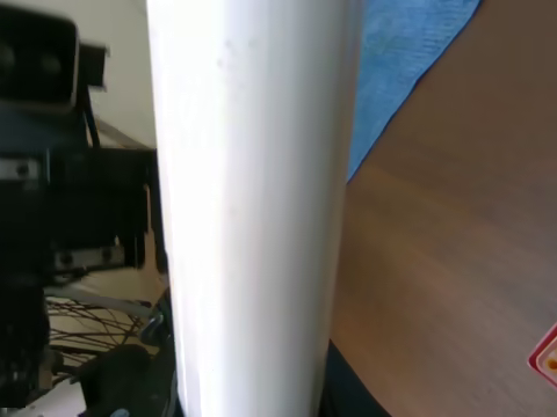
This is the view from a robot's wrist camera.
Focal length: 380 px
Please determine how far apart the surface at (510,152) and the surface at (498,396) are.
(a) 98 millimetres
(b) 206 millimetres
b
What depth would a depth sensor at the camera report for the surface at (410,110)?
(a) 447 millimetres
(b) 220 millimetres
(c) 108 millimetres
a
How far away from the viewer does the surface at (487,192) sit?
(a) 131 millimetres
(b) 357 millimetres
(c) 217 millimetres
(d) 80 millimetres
b
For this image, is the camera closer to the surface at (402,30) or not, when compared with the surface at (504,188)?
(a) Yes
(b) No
b
